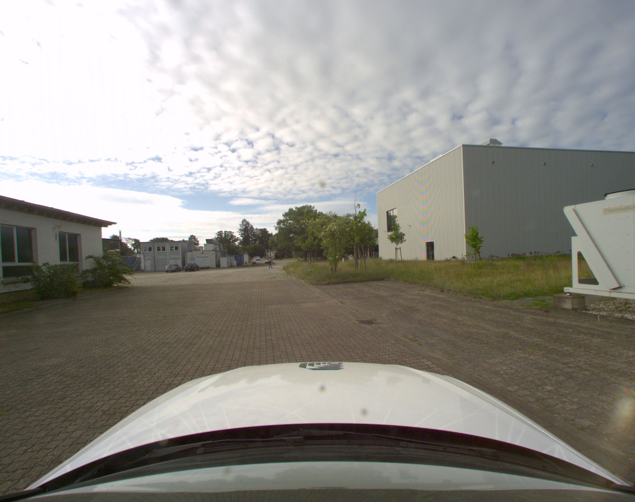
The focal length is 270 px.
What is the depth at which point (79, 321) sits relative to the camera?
7663mm

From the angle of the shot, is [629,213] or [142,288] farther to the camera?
[142,288]

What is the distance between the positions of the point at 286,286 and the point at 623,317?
40.1 ft

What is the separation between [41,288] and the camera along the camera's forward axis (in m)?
10.8

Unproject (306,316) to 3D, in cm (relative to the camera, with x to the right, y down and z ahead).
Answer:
(-29, 182, 745)

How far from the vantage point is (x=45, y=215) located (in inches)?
488

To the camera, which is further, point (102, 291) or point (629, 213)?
point (102, 291)

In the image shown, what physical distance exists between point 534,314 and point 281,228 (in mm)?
74752

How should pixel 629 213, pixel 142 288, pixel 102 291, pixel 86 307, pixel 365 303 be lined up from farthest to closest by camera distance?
1. pixel 142 288
2. pixel 102 291
3. pixel 86 307
4. pixel 365 303
5. pixel 629 213

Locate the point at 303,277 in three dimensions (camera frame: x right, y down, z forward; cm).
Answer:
(-95, 178, 1828)

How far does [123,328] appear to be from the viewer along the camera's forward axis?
263 inches

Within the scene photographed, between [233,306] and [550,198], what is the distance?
1725 inches

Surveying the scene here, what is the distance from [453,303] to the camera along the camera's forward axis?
8231mm

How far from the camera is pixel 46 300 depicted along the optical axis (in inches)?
440

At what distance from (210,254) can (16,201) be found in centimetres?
4611

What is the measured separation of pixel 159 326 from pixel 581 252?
399 inches

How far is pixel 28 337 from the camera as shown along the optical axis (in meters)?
6.14

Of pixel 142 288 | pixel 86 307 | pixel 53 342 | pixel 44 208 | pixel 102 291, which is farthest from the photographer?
pixel 142 288

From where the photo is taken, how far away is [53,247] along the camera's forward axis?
42.8ft

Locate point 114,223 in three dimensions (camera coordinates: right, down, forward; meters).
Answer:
(-13.23, -1.73, 17.56)

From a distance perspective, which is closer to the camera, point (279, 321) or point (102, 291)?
point (279, 321)

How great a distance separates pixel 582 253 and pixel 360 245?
1223cm

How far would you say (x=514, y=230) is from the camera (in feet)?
113
